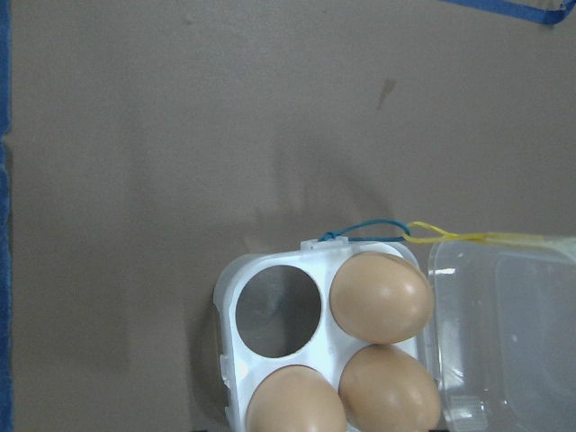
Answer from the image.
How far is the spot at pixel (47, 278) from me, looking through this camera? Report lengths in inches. Somewhere near 7.2 inches.
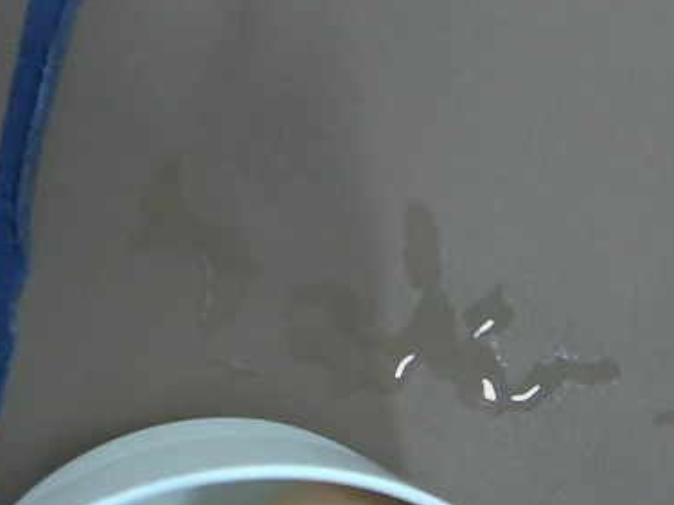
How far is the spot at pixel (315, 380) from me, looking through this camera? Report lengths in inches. Somewhere near 6.8 inches.
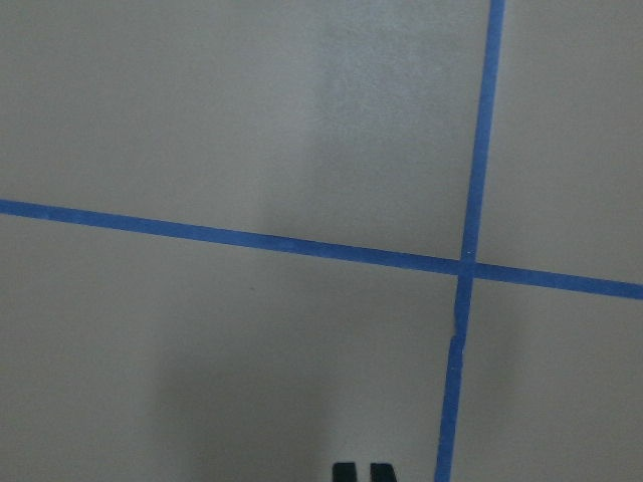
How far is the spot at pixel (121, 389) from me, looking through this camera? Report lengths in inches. Somewhere near 12.1 inches.
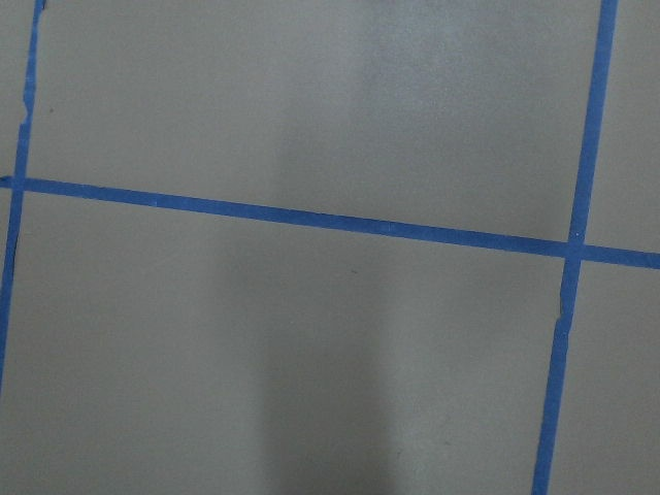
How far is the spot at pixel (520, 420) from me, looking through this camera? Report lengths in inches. Somewhere near 12.4 inches.
